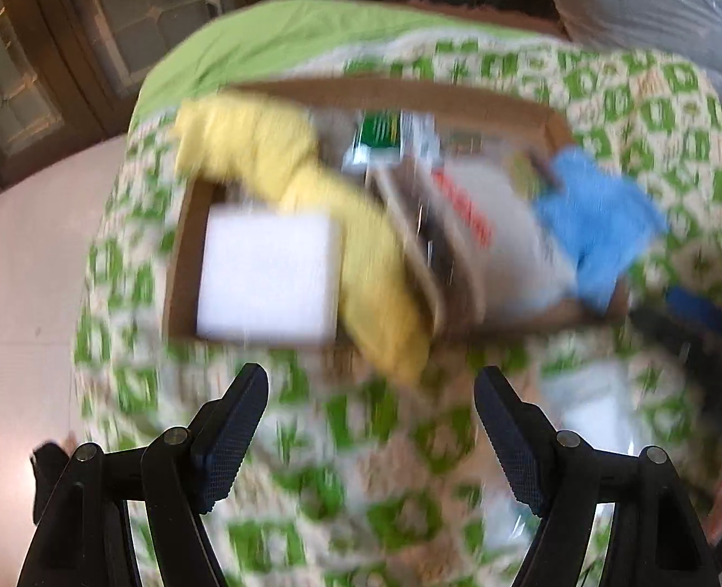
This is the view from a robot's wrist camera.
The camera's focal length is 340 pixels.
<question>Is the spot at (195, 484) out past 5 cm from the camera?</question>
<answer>yes</answer>
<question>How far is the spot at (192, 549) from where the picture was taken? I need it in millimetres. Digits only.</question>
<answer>41</answer>
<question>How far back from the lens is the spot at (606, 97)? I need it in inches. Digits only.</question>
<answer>9.1</answer>
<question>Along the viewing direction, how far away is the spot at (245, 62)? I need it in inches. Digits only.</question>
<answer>10.9</answer>
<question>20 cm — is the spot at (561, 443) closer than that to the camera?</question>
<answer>yes</answer>
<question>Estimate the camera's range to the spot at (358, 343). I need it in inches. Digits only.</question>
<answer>7.5</answer>
